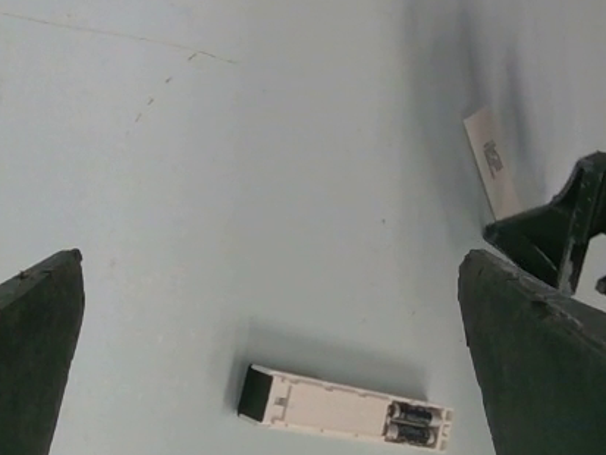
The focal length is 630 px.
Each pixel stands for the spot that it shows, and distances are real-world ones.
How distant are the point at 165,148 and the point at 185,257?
5.7 centimetres

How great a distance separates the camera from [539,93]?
514 millimetres

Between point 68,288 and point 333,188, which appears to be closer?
point 68,288

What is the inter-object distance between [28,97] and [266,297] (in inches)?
6.45

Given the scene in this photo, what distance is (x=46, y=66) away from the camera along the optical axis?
284 mm

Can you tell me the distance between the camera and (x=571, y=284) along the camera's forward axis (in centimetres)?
40.2

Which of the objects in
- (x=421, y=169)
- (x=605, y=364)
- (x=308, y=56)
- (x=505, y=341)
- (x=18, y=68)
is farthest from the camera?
(x=421, y=169)

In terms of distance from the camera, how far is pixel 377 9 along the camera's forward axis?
16.06 inches

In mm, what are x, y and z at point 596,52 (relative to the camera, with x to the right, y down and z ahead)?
(264, -159, 567)

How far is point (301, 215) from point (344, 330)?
78mm

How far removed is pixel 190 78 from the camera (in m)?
0.33

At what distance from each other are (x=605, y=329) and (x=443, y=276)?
0.35m

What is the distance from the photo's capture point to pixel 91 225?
299mm

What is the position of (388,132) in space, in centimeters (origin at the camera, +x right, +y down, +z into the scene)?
(5.6, -6.3, 41.5)

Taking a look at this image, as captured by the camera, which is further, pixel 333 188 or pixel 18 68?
pixel 333 188

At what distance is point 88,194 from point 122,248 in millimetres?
31

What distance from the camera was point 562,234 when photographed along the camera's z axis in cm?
40.1

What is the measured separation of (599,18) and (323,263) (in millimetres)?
382

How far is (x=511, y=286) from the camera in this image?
0.393ft

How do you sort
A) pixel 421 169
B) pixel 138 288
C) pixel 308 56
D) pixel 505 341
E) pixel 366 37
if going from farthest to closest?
pixel 421 169
pixel 366 37
pixel 308 56
pixel 138 288
pixel 505 341

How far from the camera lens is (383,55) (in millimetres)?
412

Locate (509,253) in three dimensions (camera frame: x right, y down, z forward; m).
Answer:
(0.142, 0.017, 0.443)

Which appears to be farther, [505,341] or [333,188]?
[333,188]
